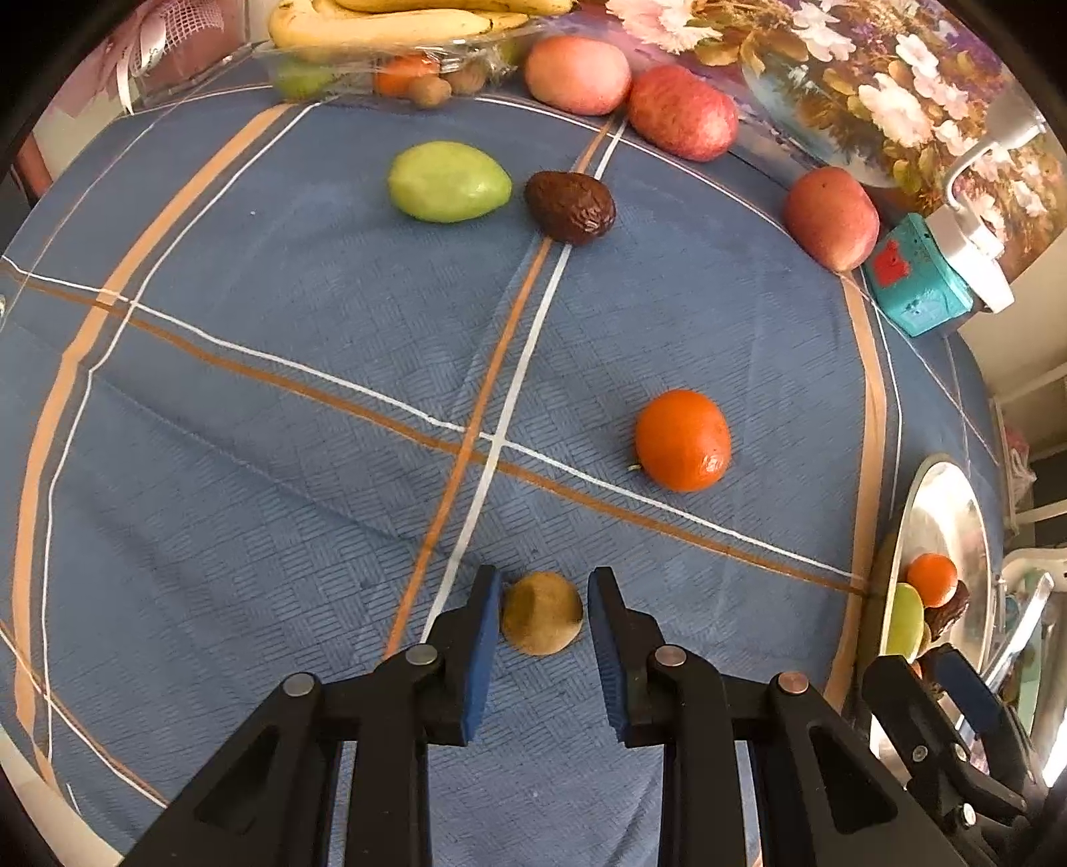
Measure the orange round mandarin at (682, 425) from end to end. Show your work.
Real size ≈ 3.5 cm
Edge pixels: (682, 389), (682, 491)
Apparent size = 491 - 389 = 102 px
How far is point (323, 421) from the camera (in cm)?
12.6
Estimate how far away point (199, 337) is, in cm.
11.9
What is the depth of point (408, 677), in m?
0.068
